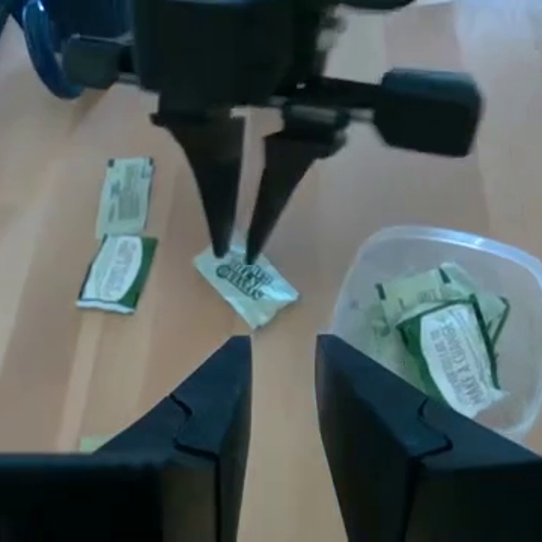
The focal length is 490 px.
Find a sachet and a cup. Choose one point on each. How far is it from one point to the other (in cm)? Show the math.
Sachet: at (247, 283), depth ≈ 28.0 cm
Cup: at (523, 279), depth ≈ 20.3 cm
Gap in the image plane ≈ 11.4 cm
Depth gap = 28.0 − 20.3 = 7.7 cm
Total distance = √(gap in the image plane² + depth gap²) = √(11.4² + 7.7²) = 13.8 cm
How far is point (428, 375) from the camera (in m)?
0.20
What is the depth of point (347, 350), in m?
0.10
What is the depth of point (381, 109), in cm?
18.5
